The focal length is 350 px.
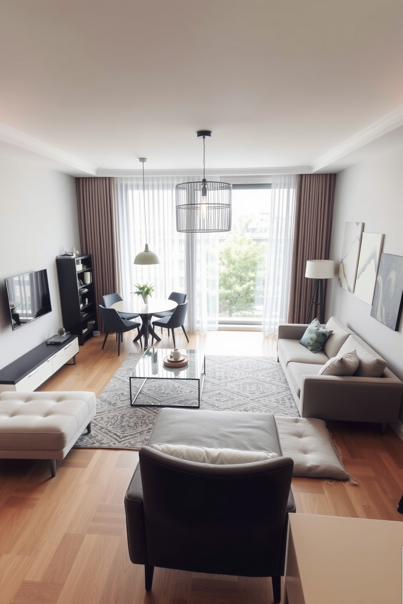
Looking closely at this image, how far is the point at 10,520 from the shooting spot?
7.38ft

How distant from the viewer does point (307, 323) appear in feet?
18.3

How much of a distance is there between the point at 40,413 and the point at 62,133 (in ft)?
8.39

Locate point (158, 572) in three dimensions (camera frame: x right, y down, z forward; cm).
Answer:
(-24, 151, 195)

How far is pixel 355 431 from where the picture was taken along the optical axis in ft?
10.6

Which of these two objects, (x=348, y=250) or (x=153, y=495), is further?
(x=348, y=250)

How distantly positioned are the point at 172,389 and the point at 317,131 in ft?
10.1

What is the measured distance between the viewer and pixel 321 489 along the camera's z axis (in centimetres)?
251

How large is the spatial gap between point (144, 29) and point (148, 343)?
422cm

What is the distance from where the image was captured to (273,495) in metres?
1.49

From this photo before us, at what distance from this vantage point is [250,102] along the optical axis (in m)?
2.53

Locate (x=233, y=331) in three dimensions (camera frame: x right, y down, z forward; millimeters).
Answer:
(567, 531, 6211)

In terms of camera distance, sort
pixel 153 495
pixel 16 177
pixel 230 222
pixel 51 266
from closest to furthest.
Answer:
pixel 153 495 < pixel 230 222 < pixel 16 177 < pixel 51 266

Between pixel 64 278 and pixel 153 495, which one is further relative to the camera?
pixel 64 278

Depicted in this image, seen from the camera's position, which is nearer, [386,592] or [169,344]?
[386,592]

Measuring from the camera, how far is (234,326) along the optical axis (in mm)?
6289

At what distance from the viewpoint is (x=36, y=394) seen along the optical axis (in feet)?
10.1

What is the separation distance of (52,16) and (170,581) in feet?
9.23

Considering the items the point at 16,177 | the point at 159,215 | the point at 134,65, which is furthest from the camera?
the point at 159,215

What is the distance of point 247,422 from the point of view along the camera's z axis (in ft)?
8.38

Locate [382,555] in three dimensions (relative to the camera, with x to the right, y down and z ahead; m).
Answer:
(0.62, 0.87, 1.20)

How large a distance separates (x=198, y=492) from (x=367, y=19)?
2153 mm

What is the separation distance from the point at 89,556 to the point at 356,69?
3.19m
